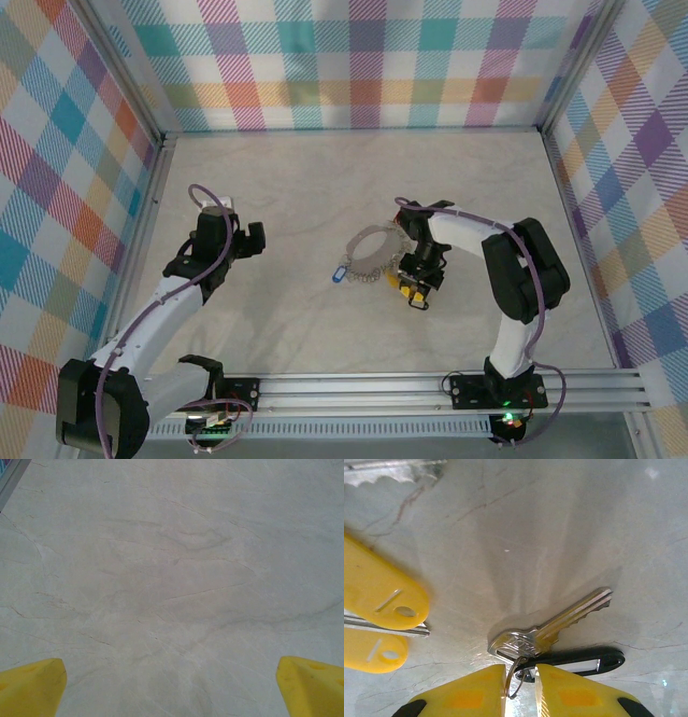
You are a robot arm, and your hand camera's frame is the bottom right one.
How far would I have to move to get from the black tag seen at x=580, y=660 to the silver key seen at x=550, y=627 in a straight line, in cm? About 2.5 cm.
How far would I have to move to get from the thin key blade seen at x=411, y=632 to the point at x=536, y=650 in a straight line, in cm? About 4.8 cm.
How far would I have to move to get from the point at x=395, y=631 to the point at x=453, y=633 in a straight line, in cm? About 2.0 cm.
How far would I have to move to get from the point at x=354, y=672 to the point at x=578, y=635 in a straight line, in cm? About 10.6 cm.
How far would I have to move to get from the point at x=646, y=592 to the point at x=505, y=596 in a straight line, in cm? About 4.4 cm.
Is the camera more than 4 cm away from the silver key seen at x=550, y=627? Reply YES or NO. YES.
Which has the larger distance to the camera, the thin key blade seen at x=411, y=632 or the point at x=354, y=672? The point at x=354, y=672.
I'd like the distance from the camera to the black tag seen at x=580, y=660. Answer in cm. About 9.3 cm.
